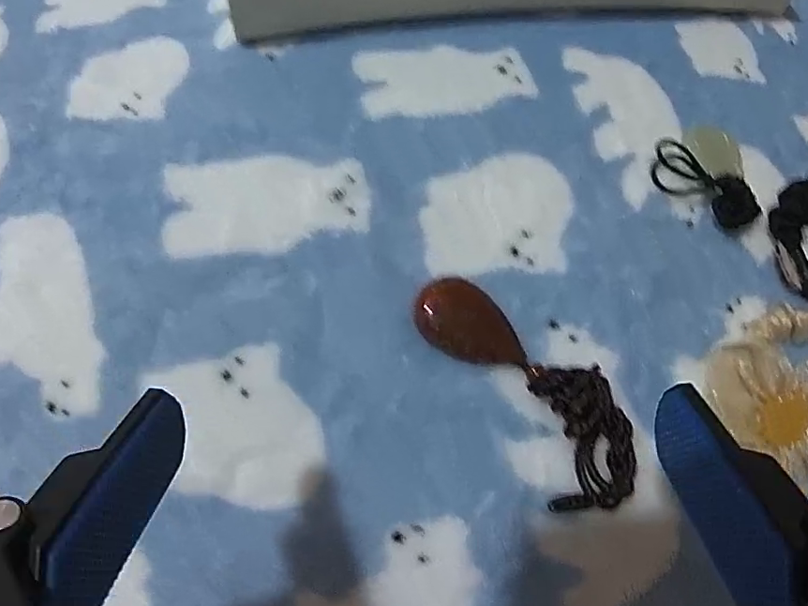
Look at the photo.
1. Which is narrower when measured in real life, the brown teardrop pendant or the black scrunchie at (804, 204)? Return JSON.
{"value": "brown teardrop pendant"}
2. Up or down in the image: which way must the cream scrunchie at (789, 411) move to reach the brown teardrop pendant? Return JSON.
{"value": "up"}
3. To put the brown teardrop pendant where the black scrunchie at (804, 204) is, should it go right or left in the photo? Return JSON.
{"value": "right"}
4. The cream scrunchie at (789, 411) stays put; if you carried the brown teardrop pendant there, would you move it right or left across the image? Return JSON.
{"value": "right"}
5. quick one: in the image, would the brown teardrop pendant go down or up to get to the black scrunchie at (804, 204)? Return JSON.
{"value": "up"}
